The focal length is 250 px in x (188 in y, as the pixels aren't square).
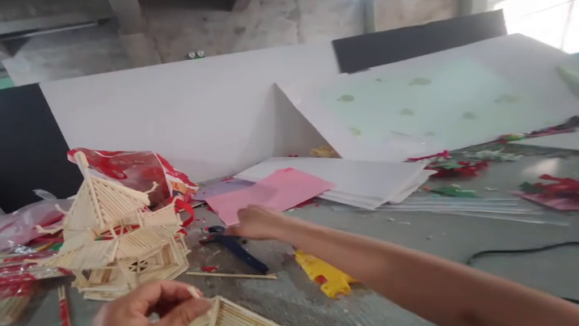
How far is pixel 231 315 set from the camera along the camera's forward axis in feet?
0.941

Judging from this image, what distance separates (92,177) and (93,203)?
0.057 meters

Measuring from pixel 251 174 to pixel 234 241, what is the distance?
456 millimetres

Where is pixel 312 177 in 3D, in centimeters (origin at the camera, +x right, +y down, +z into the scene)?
(5.7, 5.4, 73.0)

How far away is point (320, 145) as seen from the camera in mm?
1081

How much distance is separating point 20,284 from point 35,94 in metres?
0.787

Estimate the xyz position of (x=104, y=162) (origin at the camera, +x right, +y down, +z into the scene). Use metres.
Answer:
(-0.473, -0.008, 0.569)

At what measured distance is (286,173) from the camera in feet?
2.569

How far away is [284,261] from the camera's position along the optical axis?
410 mm

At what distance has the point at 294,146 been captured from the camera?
3.639 feet

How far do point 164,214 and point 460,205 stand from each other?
0.553 metres

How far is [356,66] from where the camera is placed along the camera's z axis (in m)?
1.180

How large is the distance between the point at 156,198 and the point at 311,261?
50.1 centimetres

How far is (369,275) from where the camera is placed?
0.274 metres

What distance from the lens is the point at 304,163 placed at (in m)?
0.896

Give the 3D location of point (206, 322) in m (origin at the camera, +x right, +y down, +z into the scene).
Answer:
(-0.094, 0.255, 0.272)

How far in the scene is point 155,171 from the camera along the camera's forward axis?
643 mm
